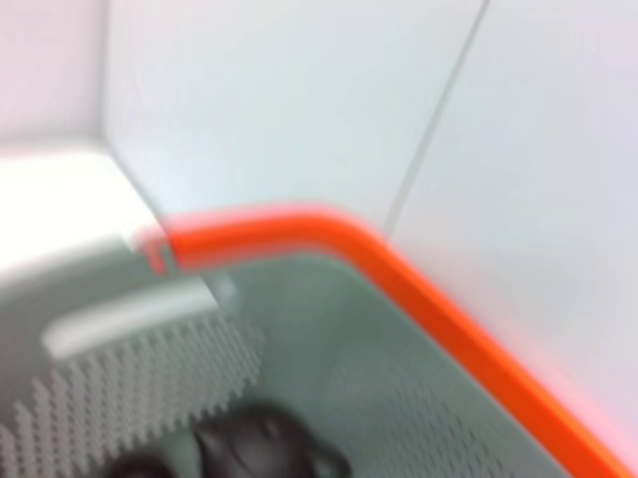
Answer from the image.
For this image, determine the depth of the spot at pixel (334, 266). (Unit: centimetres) 37.7
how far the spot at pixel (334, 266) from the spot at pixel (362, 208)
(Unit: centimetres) 4.5
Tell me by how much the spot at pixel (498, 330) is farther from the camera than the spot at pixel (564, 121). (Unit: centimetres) 5.4
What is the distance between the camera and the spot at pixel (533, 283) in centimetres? 31.2
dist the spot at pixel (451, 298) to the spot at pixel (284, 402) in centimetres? 15.3
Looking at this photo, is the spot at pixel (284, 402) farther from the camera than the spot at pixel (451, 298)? Yes.
